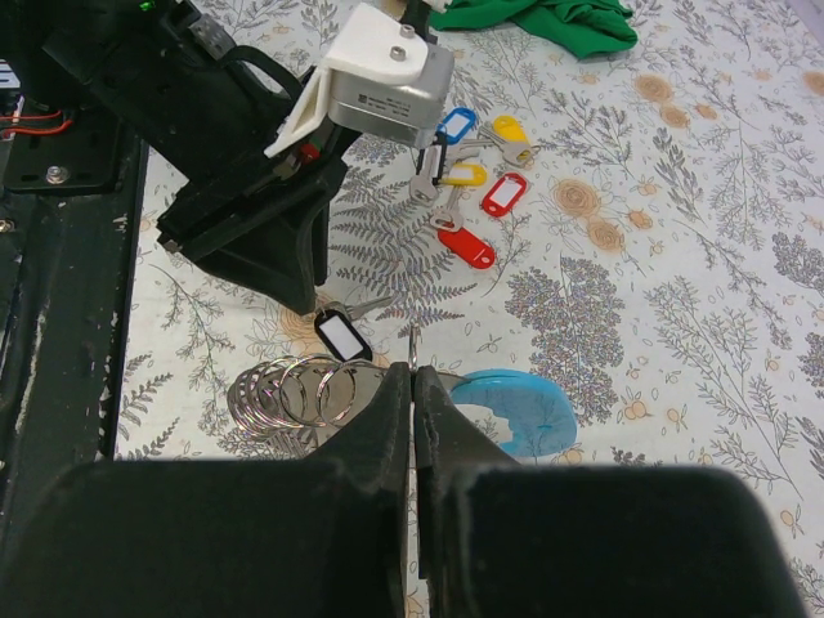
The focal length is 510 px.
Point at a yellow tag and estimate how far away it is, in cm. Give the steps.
Location: (465, 174)
Endpoints: (449, 173), (486, 175)
Size in pixels = √((486 − 449)² + (175 − 173)²) = 37 px
Physical size ≈ 3.1 cm
Depth = focal length × physical size / size in pixels = 510 × 3.1 / 37 = 42.7 cm
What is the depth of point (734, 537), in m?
0.031
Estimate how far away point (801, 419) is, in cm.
34.4
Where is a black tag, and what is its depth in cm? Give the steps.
Location: (336, 331)
Endpoints: (329, 348), (355, 328)
Size in pixels = √((355 − 329)² + (348 − 328)²) = 33 px
Physical size ≈ 2.1 cm
Depth = focal length × physical size / size in pixels = 510 × 2.1 / 33 = 32.5 cm
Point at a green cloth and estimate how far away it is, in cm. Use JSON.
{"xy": [590, 26], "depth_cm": 49.2}
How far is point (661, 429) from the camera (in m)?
0.329
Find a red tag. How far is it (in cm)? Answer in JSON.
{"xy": [510, 187], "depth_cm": 40.5}
